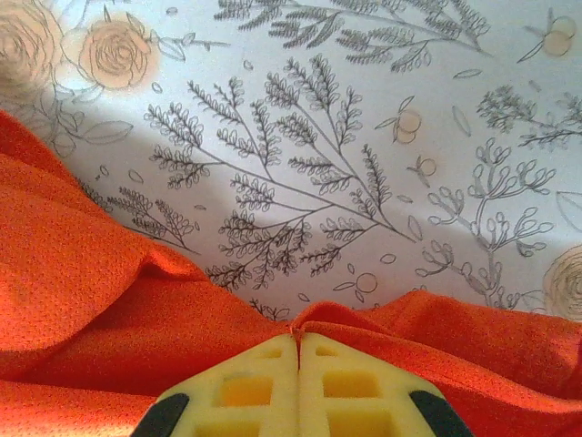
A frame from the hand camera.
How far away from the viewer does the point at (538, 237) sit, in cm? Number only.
15.1
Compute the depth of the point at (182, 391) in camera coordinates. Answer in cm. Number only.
6.4
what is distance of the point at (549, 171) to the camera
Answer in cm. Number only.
14.8
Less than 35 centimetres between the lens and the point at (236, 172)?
Yes.
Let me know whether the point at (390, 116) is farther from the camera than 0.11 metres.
Yes.
